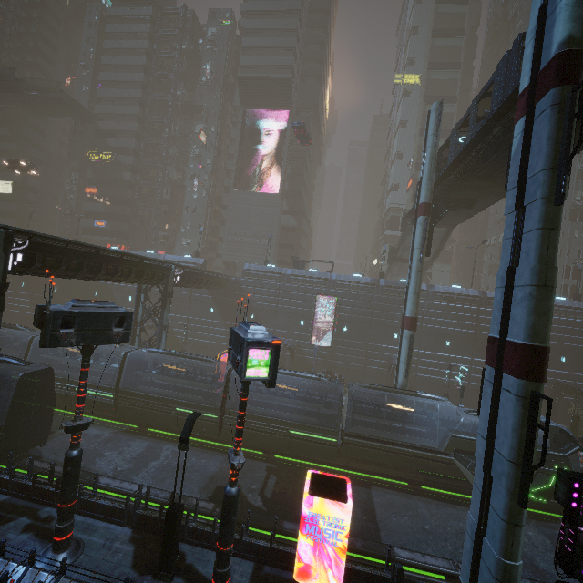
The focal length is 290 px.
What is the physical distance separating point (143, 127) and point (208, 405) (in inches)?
2164

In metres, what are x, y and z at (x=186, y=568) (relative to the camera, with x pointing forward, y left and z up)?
(11.04, 3.98, -10.50)

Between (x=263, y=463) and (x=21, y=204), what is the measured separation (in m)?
72.1

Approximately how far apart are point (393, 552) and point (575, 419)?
27.5 meters

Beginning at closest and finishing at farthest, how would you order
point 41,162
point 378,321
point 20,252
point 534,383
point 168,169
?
point 534,383 → point 20,252 → point 378,321 → point 168,169 → point 41,162

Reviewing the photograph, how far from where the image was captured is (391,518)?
16.5 metres

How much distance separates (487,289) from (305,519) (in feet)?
188

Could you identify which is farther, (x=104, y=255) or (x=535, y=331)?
(x=104, y=255)

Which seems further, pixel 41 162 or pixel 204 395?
pixel 41 162

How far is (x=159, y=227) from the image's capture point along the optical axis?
55906mm

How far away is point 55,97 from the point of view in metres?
49.0

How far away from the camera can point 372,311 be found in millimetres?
36500

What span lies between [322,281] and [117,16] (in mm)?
63029

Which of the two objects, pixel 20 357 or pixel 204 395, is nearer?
pixel 204 395

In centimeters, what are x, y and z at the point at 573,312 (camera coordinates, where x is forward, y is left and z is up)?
(3328, -3219, -244)

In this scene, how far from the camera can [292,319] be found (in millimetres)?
37719

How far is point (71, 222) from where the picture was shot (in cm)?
5531

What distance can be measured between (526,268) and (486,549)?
9133 millimetres

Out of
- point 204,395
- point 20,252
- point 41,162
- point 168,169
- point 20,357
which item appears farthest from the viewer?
point 41,162

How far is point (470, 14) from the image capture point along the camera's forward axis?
5388cm

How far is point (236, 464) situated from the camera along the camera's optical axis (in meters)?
9.66

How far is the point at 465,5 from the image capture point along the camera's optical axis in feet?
169

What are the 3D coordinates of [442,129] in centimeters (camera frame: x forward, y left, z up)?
(5141, -2659, 2851)
